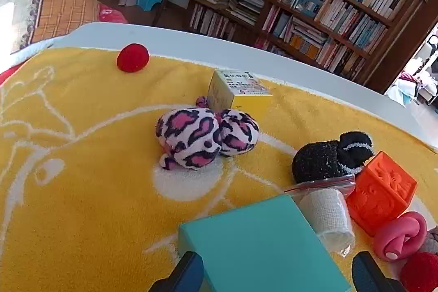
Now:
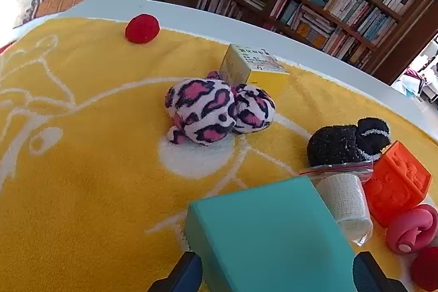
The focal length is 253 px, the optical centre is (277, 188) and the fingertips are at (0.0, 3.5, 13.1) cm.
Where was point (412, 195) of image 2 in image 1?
[396, 204]
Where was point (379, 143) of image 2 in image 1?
[361, 156]
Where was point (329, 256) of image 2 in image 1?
[310, 268]
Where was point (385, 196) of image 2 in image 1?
[370, 207]
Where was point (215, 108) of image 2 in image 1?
[200, 136]
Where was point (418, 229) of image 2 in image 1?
[405, 236]
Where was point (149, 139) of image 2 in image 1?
[143, 167]
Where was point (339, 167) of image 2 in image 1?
[321, 183]
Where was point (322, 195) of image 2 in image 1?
[303, 211]
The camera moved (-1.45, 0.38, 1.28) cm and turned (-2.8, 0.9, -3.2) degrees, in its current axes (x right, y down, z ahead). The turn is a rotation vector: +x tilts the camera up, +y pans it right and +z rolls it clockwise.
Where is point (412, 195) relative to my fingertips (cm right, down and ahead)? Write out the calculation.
Same point in image 1: (396, 204)
Lens distortion: too large to triangulate
Depth ≈ 19.3 cm
Right of the camera ≈ 11.5 cm
Down from the camera ≈ 0.6 cm
From the fingertips = (right, down, depth) - fingertips = (11.5, 0.6, 19.3) - (0.0, 3.5, 13.1) = (11.5, -2.9, 6.2) cm
Would the fingertips close on that exact spot? no
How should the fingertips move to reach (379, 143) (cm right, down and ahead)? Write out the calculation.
Same point in image 1: (361, 156)
Lens distortion: too large to triangulate
Depth ≈ 20.6 cm
Right of the camera ≈ 8.9 cm
Down from the camera ≈ -3.9 cm
From the fingertips = (right, down, depth) - fingertips = (8.9, -3.9, 20.6) - (0.0, 3.5, 13.1) = (8.9, -7.4, 7.5) cm
Would the fingertips close on that exact spot? no
